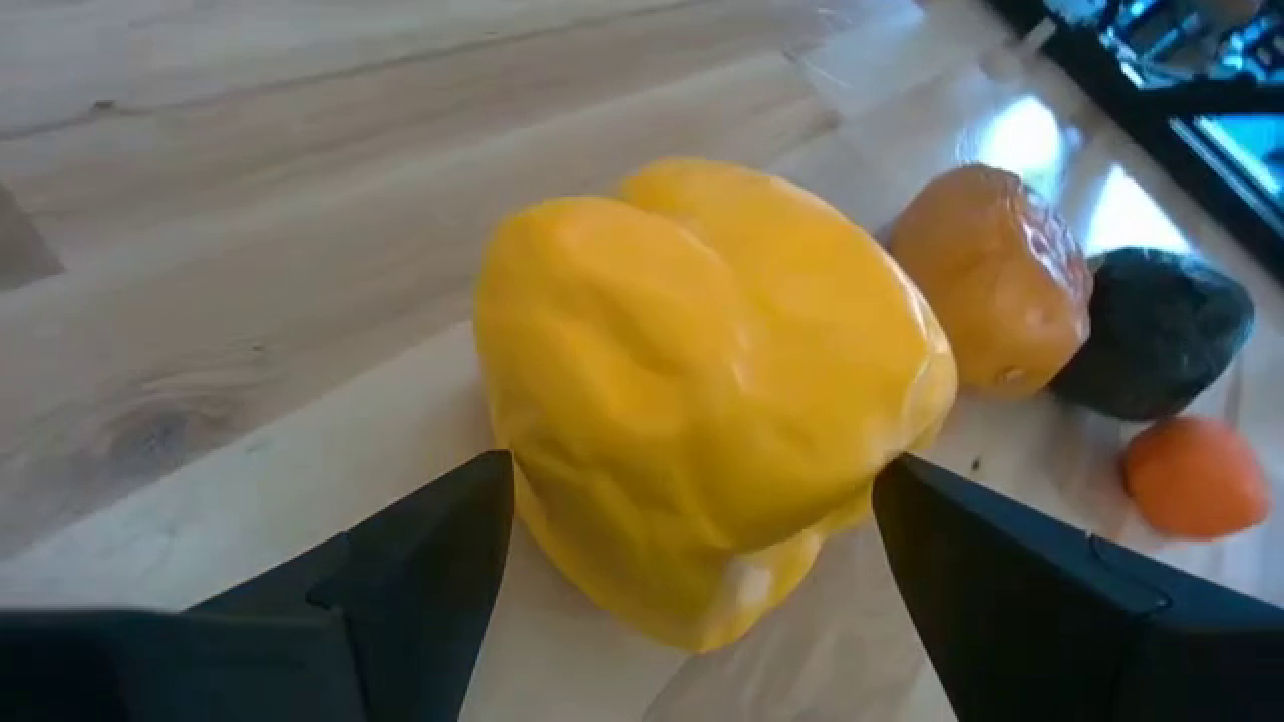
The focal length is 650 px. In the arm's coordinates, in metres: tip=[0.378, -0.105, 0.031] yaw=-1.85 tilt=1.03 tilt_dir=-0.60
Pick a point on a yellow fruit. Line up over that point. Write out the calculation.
Yellow fruit: pixel (713, 392)
Where the gripper would land: (706, 481)
Error right in the image ≈ -0.014 m
Error up in the image ≈ -0.001 m
Image right, in the arm's axes = (cos(yaw), sin(yaw)) = (cos(-1.85), sin(-1.85)) = (-0.276, -0.961)
Image up, in the arm's axes = (-sin(yaw), cos(yaw)) = (0.961, -0.276)
Move = error right × image right + error up × image up = -0.014 × (-0.276, -0.961) + (-0.001) × (0.961, -0.276) = (0.003, 0.014) m
Goal = tip + move = (0.378, -0.105) + (0.003, 0.014) = (0.381, -0.091) m
Length of the move = √(0.003² + 0.014²) = 0.014 m
Lined up before moving (within 0.02 m)? 0.014 < 0.02, so yes
